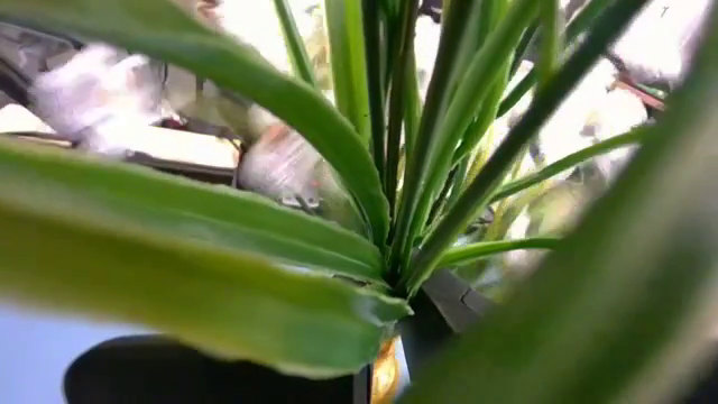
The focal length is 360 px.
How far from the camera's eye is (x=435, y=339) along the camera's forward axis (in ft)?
0.219

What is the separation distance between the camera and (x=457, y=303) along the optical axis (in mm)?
68
